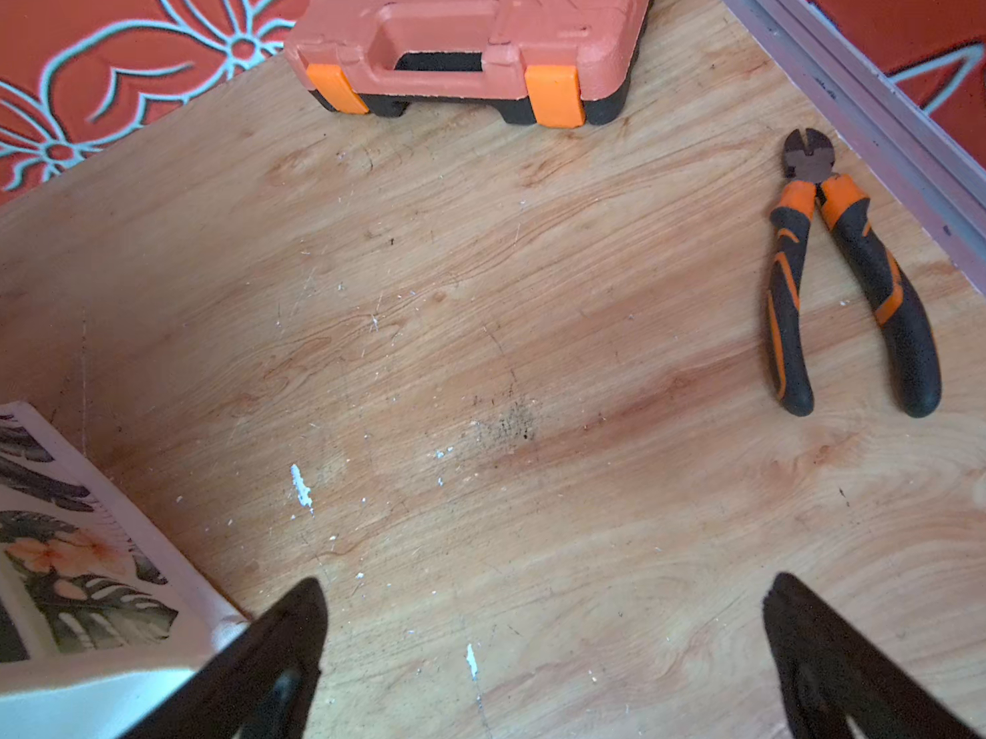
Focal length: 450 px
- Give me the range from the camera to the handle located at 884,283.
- 21.5 cm
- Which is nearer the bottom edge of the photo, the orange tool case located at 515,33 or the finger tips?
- The finger tips
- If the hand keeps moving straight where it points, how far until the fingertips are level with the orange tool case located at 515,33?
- 27.2 cm
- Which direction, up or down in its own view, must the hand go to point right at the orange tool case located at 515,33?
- Up
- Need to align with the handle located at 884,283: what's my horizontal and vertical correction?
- Right by 16.0 cm and up by 1.6 cm
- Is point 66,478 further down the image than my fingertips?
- No
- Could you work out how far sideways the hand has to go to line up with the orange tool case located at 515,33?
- Left by 2.3 cm
